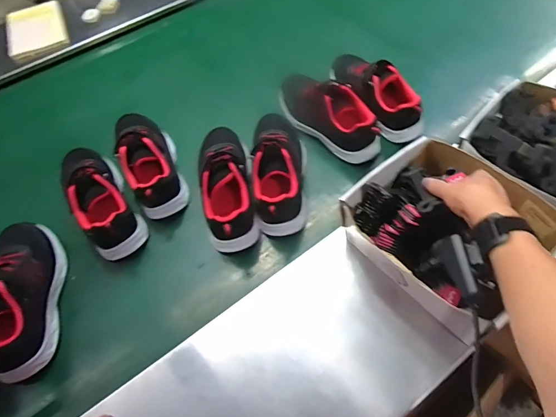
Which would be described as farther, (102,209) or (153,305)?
(102,209)

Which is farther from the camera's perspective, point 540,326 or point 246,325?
point 246,325

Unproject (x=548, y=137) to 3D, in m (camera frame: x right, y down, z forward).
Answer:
(0.360, -0.094, 0.478)

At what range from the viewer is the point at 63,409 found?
498 millimetres

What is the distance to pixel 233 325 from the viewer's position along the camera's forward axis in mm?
522

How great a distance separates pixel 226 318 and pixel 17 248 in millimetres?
327

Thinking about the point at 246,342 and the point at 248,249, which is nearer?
the point at 246,342

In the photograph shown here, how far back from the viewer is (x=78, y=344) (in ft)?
1.798

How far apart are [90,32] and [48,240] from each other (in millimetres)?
599

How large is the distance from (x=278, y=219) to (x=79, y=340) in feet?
1.070

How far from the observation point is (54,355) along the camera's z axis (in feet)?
1.776

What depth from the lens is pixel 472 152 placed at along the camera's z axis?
523 millimetres

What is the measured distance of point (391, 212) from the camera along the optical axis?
0.491 meters

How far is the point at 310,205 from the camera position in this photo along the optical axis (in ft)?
2.023

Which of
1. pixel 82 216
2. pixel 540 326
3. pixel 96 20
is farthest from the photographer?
pixel 96 20

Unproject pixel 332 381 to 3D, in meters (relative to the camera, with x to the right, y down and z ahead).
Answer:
(0.068, 0.210, 0.454)

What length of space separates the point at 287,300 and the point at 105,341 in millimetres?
256

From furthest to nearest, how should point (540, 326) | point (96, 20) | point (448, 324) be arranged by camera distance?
point (96, 20) → point (448, 324) → point (540, 326)

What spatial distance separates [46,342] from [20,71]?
2.196ft

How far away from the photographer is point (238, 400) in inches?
18.37

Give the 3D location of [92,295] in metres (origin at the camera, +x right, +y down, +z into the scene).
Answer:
(-0.276, 0.131, 0.593)

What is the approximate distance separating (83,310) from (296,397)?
0.341 meters

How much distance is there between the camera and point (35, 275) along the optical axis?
1.864 ft
